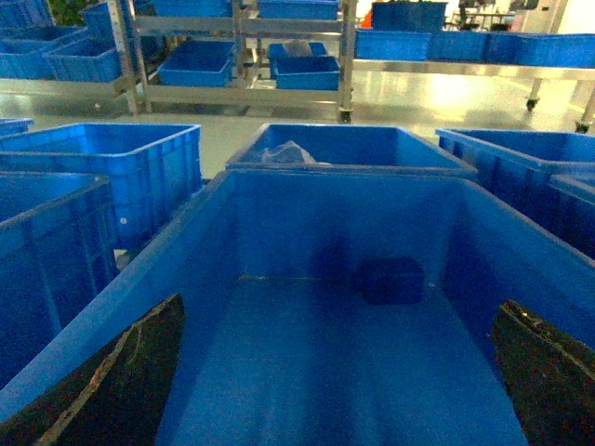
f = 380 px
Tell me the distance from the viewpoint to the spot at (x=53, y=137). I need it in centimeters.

Somewhere near 83.0cm.

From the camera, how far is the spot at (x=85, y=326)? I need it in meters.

The spot at (x=85, y=326) sits about 0.192m away.

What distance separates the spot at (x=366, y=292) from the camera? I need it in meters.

Maybe 0.483m.

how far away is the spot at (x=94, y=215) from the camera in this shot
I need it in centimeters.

Close to 42.6cm.

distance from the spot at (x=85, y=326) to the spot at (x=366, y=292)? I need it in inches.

approx 13.8in

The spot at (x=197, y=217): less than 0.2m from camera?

No.

